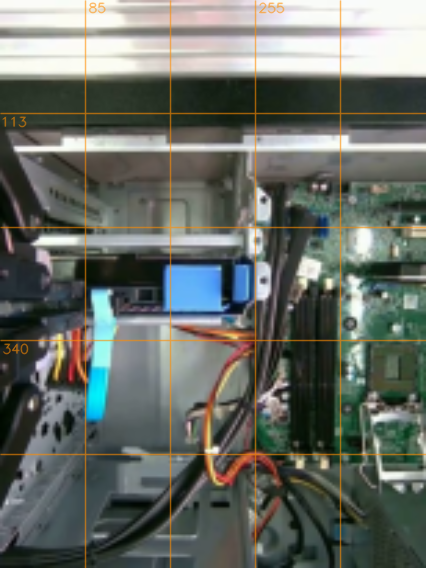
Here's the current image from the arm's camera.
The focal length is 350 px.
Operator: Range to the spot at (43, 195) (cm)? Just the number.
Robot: 19.5
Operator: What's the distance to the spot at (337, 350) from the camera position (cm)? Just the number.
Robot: 30.0
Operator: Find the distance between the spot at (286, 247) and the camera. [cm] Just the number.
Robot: 23.6
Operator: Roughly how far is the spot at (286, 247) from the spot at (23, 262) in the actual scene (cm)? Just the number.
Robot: 17.4
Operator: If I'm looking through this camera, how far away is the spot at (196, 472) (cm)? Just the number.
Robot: 22.7
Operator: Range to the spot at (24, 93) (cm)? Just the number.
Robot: 14.0
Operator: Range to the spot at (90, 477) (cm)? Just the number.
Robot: 29.2
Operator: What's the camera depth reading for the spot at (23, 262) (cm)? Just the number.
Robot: 9.9
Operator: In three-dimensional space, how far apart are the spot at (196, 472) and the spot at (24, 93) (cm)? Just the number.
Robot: 22.8
